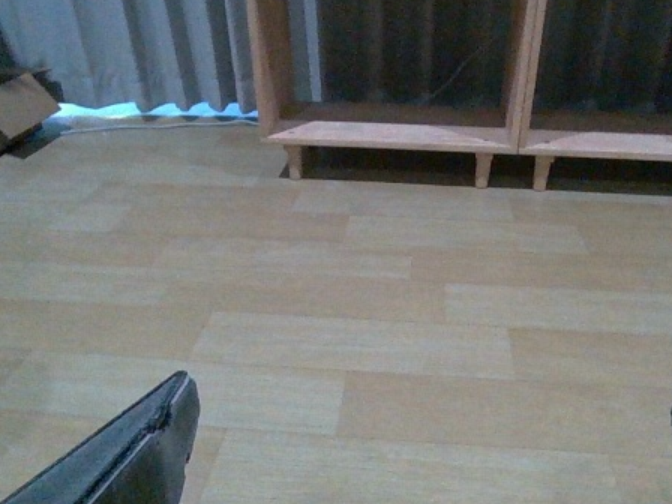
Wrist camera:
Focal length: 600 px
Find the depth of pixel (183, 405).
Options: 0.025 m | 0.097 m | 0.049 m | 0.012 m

0.097 m

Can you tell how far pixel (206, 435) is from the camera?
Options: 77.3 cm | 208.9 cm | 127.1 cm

77.3 cm

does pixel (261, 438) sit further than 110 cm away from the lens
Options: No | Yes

No

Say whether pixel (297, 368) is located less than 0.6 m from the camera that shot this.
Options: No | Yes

No

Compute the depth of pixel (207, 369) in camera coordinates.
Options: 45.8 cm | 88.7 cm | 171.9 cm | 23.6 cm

88.7 cm

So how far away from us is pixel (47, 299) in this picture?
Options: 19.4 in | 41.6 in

41.6 in

